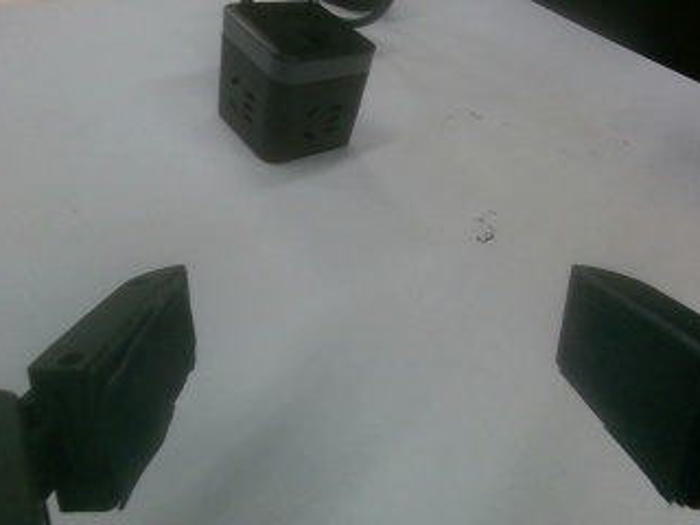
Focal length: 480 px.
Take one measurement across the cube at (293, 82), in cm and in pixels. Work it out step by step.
Actual size ≈ 7.6 cm
Opposite edges: (219, 82), (366, 82)
Size in pixels = 366 - 219 = 147 px
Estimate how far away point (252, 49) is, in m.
0.216
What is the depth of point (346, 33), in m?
0.233
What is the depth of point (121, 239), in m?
0.187
